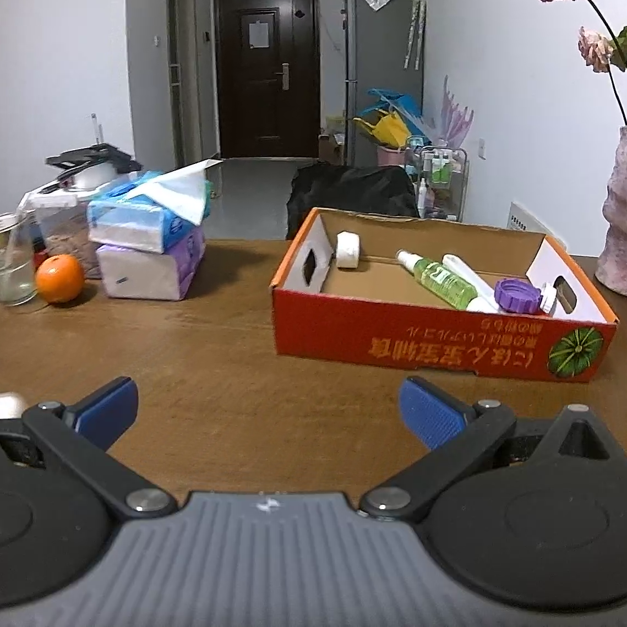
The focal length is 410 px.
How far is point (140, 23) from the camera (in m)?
2.384
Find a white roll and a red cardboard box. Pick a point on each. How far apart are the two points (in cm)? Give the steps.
White roll: pixel (349, 251), depth ≈ 50.7 cm
Red cardboard box: pixel (415, 347), depth ≈ 33.7 cm
Difference in the image plane ≈ 9.6 cm
Depth difference = 50.7 - 33.7 = 17.0 cm
Total distance = √(difference in the image plane² + depth difference²) = √(9.6² + 17.0²) = 19.5 cm
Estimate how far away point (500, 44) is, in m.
1.317
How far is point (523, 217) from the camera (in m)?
1.267
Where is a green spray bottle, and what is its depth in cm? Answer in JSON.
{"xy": [440, 279], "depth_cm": 44.9}
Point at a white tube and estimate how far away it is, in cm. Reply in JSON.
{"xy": [470, 272], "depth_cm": 46.7}
